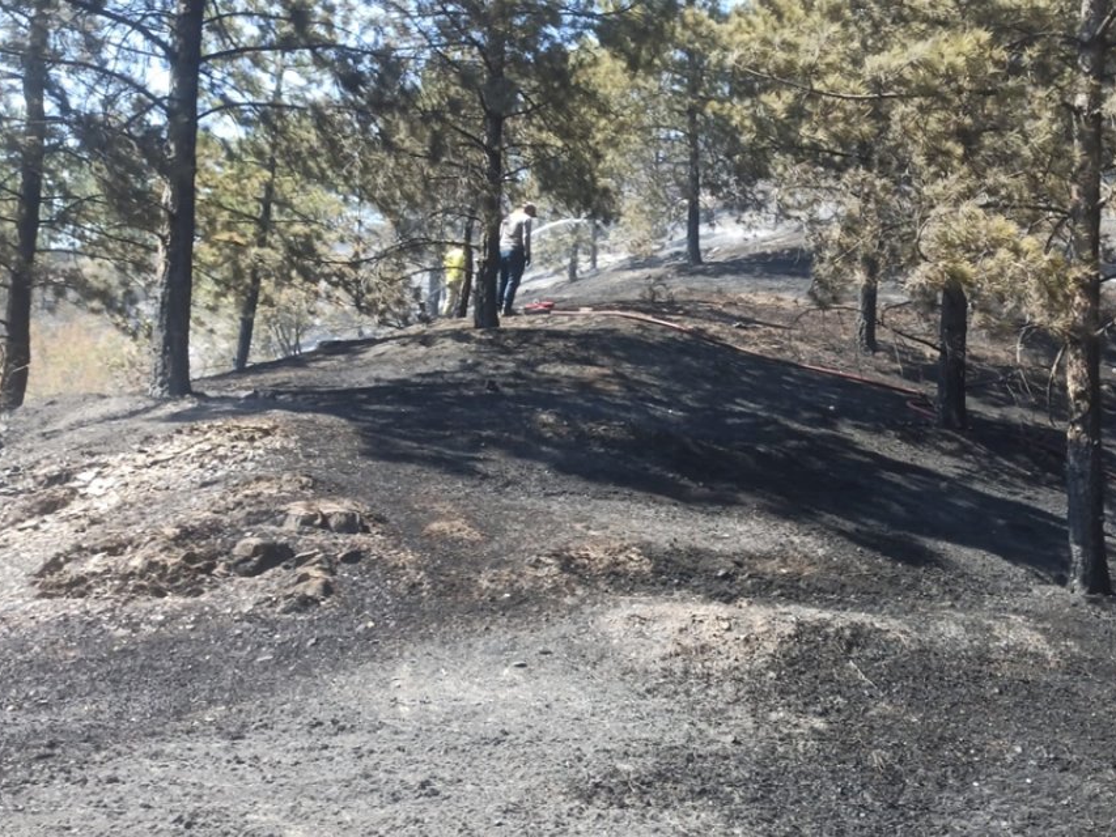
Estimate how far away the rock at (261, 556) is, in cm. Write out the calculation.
Edges: (228, 570), (289, 543)
Physical size: about 37.8 cm
Size in the image = sqrt((289 - 228)^2 + (570 - 543)^2) = 67 px
Focal length: about 1370 px
Depth = focal length * physical size / size in the image = 1370 * 37.8 / 67 = 772.9 cm
